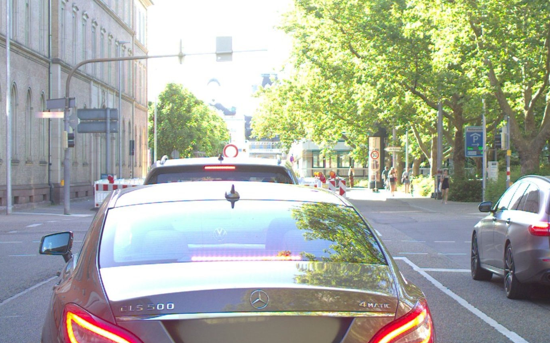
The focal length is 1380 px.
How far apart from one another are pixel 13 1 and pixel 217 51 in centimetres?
718

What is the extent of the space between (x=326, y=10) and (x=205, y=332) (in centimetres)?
6573

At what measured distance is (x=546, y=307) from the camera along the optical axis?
15435mm

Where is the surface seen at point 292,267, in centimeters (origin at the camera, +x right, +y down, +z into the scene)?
(8, 43, 621)

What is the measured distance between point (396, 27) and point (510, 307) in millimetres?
50791

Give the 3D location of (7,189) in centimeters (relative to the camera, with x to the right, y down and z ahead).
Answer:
(-874, 60, 4497)

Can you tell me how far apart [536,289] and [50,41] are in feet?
132

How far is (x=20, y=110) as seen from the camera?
44.7m

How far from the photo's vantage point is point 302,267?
6191mm

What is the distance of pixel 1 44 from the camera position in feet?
146

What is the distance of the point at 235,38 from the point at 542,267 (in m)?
33.5

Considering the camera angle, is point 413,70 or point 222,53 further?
point 413,70

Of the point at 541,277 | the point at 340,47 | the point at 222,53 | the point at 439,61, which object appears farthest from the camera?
the point at 340,47

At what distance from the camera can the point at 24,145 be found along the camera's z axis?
44.9 m

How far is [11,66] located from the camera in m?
46.6

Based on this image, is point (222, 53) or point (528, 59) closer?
point (222, 53)

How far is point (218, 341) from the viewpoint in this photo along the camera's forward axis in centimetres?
569

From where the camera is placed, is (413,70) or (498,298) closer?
(498,298)

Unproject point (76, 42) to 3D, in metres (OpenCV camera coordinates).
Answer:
(-8.53, -5.55, 59.43)

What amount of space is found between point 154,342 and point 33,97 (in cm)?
4550

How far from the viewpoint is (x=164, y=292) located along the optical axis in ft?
18.7

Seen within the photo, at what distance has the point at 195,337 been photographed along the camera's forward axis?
569 centimetres

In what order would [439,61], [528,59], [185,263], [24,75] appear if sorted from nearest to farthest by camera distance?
[185,263] < [24,75] < [528,59] < [439,61]
